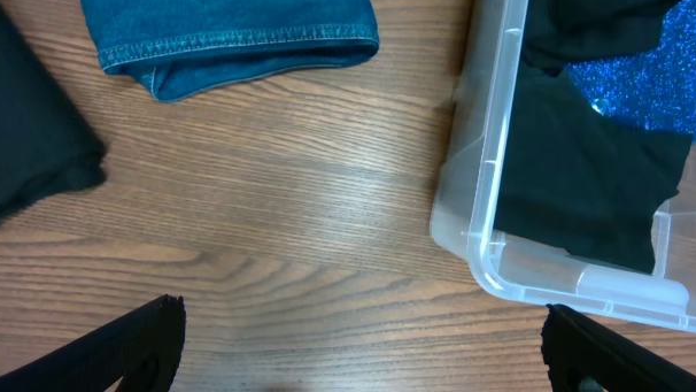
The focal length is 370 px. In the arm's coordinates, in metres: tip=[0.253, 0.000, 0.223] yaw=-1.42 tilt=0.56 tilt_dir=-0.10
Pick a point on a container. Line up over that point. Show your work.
Container: at (650, 306)
Going straight down, the gripper lands at: (320, 247)
Gap right in the picture ≈ 0.210 m
Gap up in the picture ≈ -0.030 m
Picture right, in the arm's axes = (cos(yaw), sin(yaw)) = (cos(-1.42), sin(-1.42)) = (0.150, -0.989)
Picture up, in the arm's axes = (-sin(yaw), cos(yaw)) = (0.989, 0.150)
Move = gap right × picture right + gap up × picture up = 0.210 × (0.150, -0.989) + (-0.030) × (0.989, 0.150) = (0.002, -0.212) m
New position = tip + move = (0.253, 0.000) + (0.002, -0.212) = (0.255, -0.212) m
Distance to move = √(0.002² + (-0.212)²) = 0.212 m
Lined up to begin with (within 0.02 m)? 0.212 ≥ 0.02, so no
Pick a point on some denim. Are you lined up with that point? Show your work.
Denim: at (193, 35)
Going straight down, the gripper lands at: (320, 247)
Gap right in the picture ≈ -0.099 m
Gap up in the picture ≈ 0.159 m
Picture right, in the arm's axes = (cos(yaw), sin(yaw)) = (cos(-1.42), sin(-1.42)) = (0.150, -0.989)
Picture up, in the arm's axes = (-sin(yaw), cos(yaw)) = (0.989, 0.150)
Move = gap right × picture right + gap up × picture up = -0.099 × (0.150, -0.989) + 0.159 × (0.989, 0.150) = (0.142, 0.122) m
New position = tip + move = (0.253, 0.000) + (0.142, 0.122) = (0.395, 0.122) m
Distance to move = √(0.142² + 0.122²) = 0.187 m
Lined up (within 0.02 m)? 0.187 ≥ 0.02, so no
